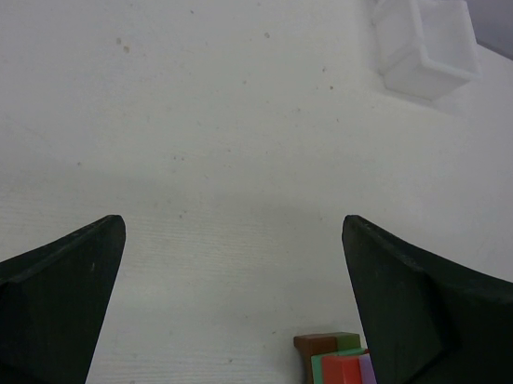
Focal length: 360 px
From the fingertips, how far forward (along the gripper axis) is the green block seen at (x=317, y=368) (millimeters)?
8 mm

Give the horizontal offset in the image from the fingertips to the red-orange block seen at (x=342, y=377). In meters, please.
Right: 0.083 m

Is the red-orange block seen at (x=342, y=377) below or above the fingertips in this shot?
Below

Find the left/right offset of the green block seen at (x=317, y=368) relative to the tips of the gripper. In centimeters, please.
Right: 6.9 cm

